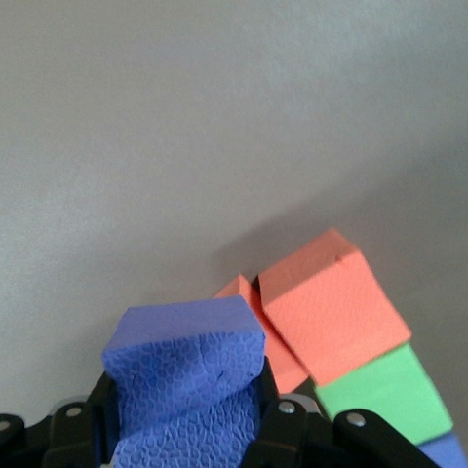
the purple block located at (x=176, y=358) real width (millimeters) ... 56
